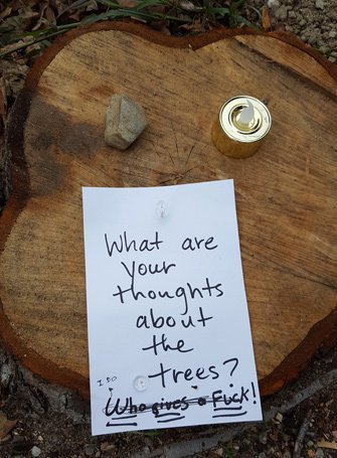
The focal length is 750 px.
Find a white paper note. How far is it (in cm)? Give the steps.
Location: (167, 309)
Edges: (155, 188), (177, 426)
Apparent span = sqrt((177 - 155)^2 + (426 - 188)^2) = 239 px
Physical span ≈ 16.0 cm
Distance = focal length * physical span / apparent span = 750 * 16.0 / 239 = 50.2 cm
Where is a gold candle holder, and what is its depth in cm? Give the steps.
Location: (240, 126)
Edges: (223, 153), (259, 100)
Apparent span = sqrt((259 - 223)^2 + (153 - 100)^2) = 64 px
Physical span ≈ 4.3 cm
Distance = focal length * physical span / apparent span = 750 * 4.3 / 64 = 50.4 cm
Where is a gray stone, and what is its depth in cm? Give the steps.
Location: (123, 122)
Edges: (120, 149), (127, 96)
Apparent span = sqrt((127 - 120)^2 + (149 - 96)^2) = 53 px
Physical span ≈ 3.6 cm
Distance = focal length * physical span / apparent span = 750 * 3.6 / 53 = 50.9 cm
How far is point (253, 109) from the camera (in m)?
0.494
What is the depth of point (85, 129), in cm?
50.9
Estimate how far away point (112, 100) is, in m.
0.507
